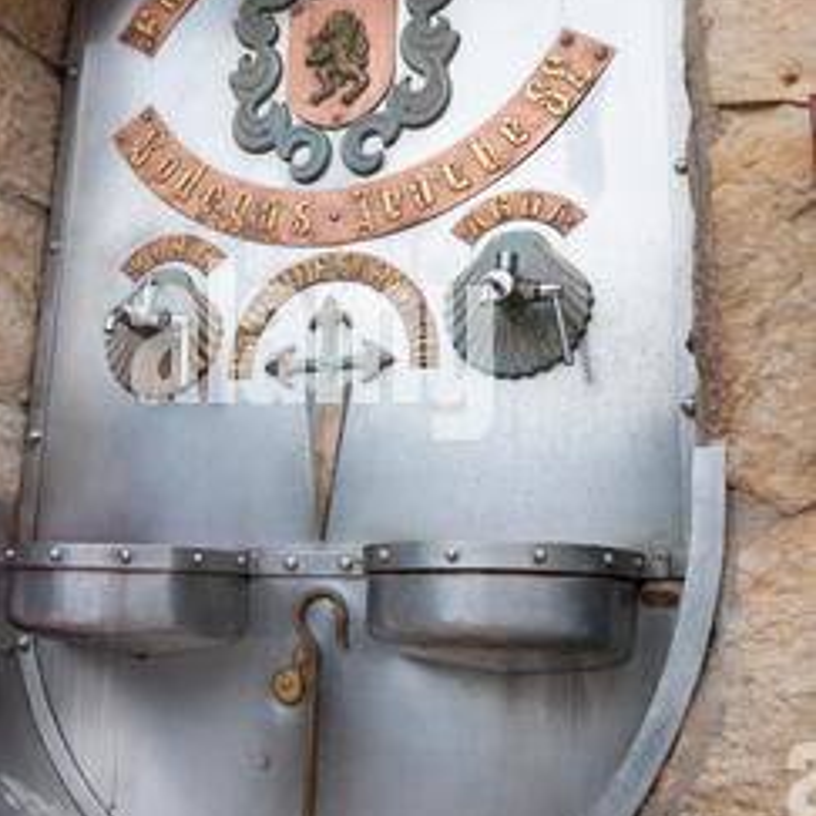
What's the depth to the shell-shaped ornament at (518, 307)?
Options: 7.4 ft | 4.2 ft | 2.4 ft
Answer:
7.4 ft
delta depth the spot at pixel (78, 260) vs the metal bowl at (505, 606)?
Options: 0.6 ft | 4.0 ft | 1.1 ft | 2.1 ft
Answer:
2.1 ft
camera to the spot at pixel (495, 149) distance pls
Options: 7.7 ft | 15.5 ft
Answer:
7.7 ft
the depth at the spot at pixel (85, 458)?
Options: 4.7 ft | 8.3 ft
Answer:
8.3 ft
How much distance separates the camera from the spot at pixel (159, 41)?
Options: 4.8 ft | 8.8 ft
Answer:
8.8 ft
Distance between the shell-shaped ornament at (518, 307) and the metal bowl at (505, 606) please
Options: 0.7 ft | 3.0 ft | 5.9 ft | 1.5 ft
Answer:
1.5 ft
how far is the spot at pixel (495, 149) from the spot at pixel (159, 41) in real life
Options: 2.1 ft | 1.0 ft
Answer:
2.1 ft
